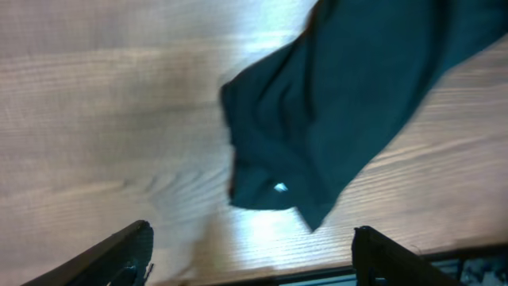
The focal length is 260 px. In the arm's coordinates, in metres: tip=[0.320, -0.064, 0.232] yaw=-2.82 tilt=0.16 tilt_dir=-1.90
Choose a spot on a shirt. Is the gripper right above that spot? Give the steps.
Shirt: pixel (341, 103)
Going straight down, the gripper lands at: (236, 109)
Gap right in the picture ~ 0.130 m
Gap up in the picture ~ 0.006 m
Picture right, in the arm's axes = (cos(yaw), sin(yaw)) = (cos(-2.82), sin(-2.82)) = (-0.949, -0.316)
Picture up, in the arm's axes = (-sin(yaw), cos(yaw)) = (0.316, -0.949)
Move = gap right * picture right + gap up * picture up = 0.130 * (-0.949, -0.316) + 0.006 * (0.316, -0.949) = (-0.121, -0.047) m
New position = tip + move = (0.320, -0.064) + (-0.121, -0.047) = (0.199, -0.111) m
Distance to move = sqrt((-0.121)**2 + (-0.047)**2) = 0.130 m
Lined up (within 0.02 m)? 0.130 >= 0.02, so no
